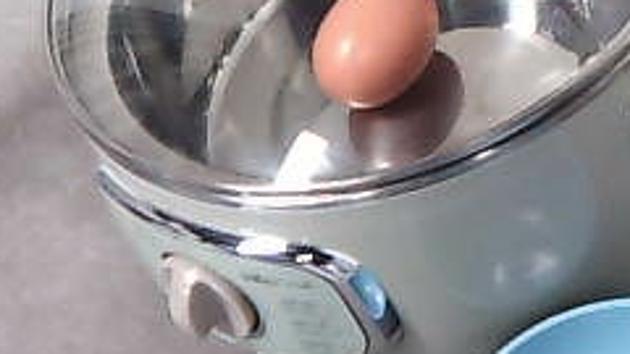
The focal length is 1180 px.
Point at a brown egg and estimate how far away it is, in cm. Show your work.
Pixel: (374, 43)
Opposite edges: (316, 40), (434, 40)
Size in pixels = 434 - 316 = 118 px
Real size ≈ 4.5 cm
Depth = focal length × real size / size in pixels = 1180 × 4.5 / 118 = 45.0 cm
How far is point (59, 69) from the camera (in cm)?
42.4
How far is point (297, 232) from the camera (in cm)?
35.6
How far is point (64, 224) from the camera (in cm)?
56.7
